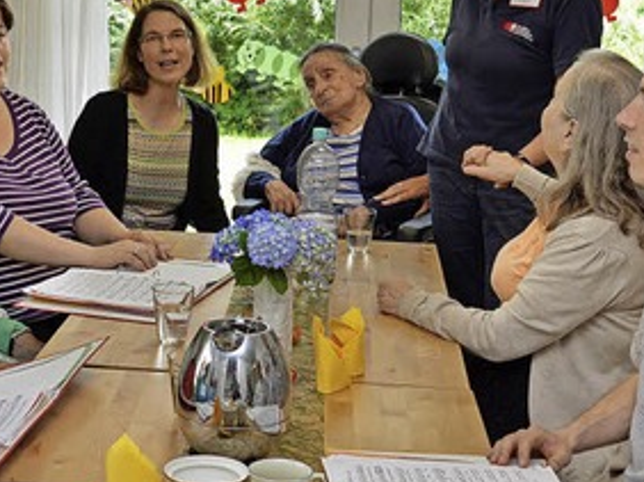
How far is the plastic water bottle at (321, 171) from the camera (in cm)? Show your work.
Edges: (320, 127), (316, 215)
Actual size: about 26.7 cm
Size in the image = sqrt((320 - 316)^2 + (215 - 127)^2) = 88 px
Focal length: about 1350 px
Distance = focal length * actual size / size in the image = 1350 * 26.7 / 88 = 409.6 cm
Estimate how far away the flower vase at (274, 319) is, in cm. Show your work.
Edges: (289, 284), (289, 359)
Actual size: about 13.0 cm
Size in the image = 359 - 284 = 75 px
Distance = focal length * actual size / size in the image = 1350 * 13.0 / 75 = 234.0 cm
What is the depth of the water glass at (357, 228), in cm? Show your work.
Edges: (357, 205), (357, 250)
Actual size: about 10.7 cm
Size in the image = 250 - 205 = 45 px
Distance = focal length * actual size / size in the image = 1350 * 10.7 / 45 = 321.0 cm
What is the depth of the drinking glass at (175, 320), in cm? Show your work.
Edges: (162, 282), (169, 357)
Actual size: about 12.9 cm
Size in the image = sqrt((169 - 162)^2 + (357 - 282)^2) = 75 px
Distance = focal length * actual size / size in the image = 1350 * 12.9 / 75 = 232.2 cm
